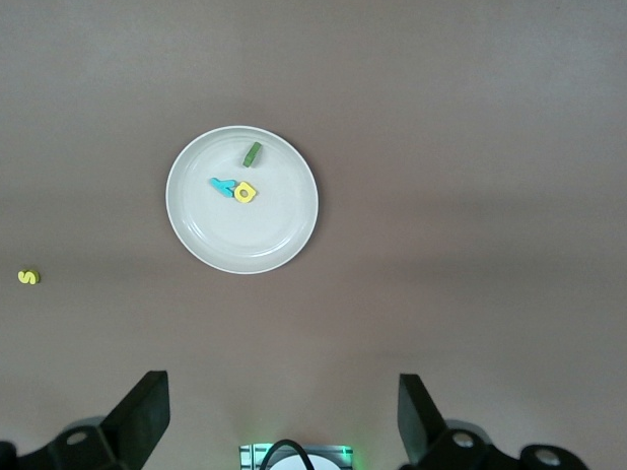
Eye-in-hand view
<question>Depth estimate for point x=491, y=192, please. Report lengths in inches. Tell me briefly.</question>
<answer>The range from the camera to point x=491, y=192 is 21.0 in.</answer>
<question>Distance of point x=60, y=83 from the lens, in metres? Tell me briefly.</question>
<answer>In camera coordinates, point x=60, y=83 has a depth of 0.490 m.</answer>
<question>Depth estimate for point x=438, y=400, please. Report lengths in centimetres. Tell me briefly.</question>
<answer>Along the camera's viewing axis, point x=438, y=400 is 63.7 cm out.</answer>
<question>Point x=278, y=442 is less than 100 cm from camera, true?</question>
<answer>Yes</answer>
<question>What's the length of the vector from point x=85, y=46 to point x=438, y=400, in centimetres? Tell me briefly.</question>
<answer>Point x=438, y=400 lies at a distance from point x=85, y=46 of about 71.5 cm.</answer>
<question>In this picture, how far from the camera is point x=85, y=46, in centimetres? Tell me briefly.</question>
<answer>Seen from the camera, point x=85, y=46 lies at a depth of 47.7 cm.</answer>
